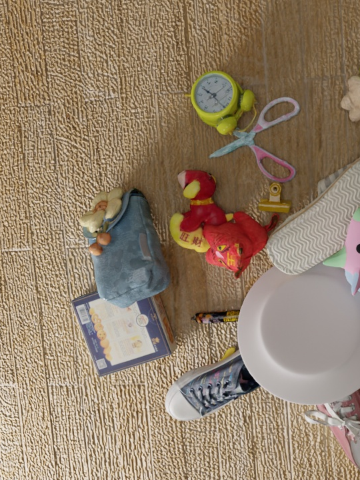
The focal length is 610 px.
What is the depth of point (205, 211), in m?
0.969
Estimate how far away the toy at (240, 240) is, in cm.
97.2
